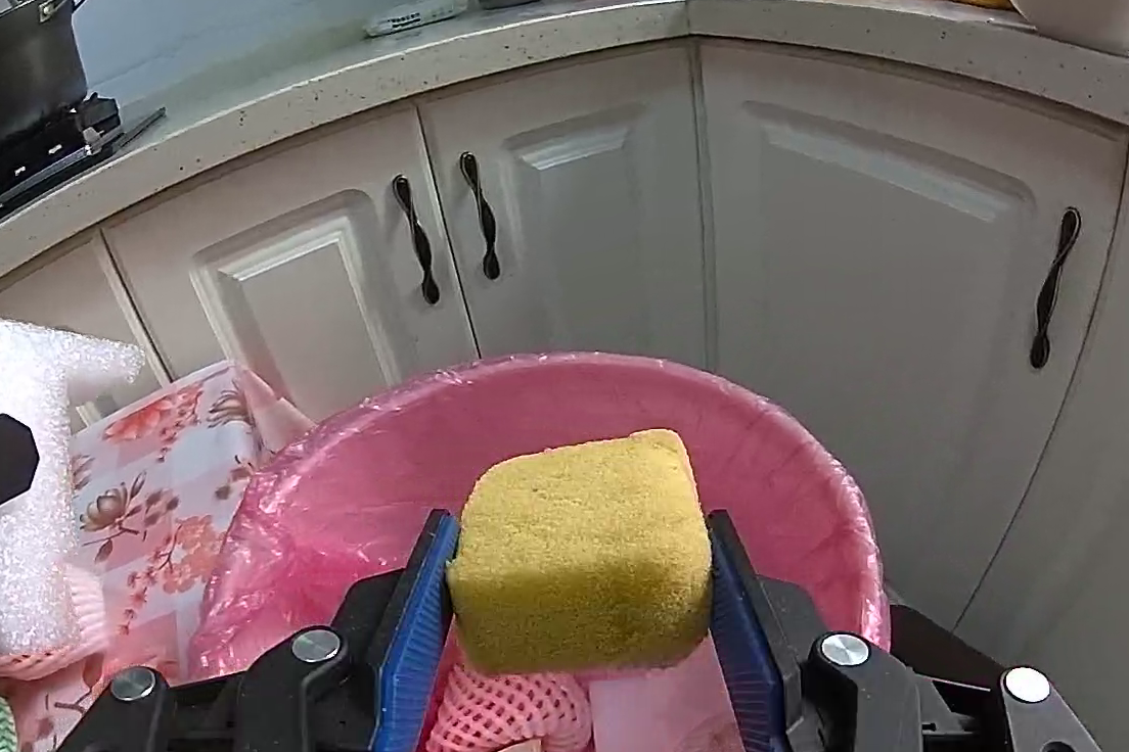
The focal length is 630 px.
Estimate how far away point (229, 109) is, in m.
0.400
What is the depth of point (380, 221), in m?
0.538
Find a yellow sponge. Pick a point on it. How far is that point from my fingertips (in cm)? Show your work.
Where the fingertips would meet: pixel (579, 548), depth ≈ 12.9 cm
Yellow sponge: pixel (584, 558), depth ≈ 10.1 cm
Ahead = object depth − fingertip depth = 10.1 − 12.9 = -2.8 cm
Right of the fingertips ≈ 0.1 cm
Down from the fingertips ≈ -0.6 cm
Total distance = √(ahead² + right² + down²) = √((-2.8)² + 0.1² + (-0.6)²) = 2.9 cm
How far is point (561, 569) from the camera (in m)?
0.101
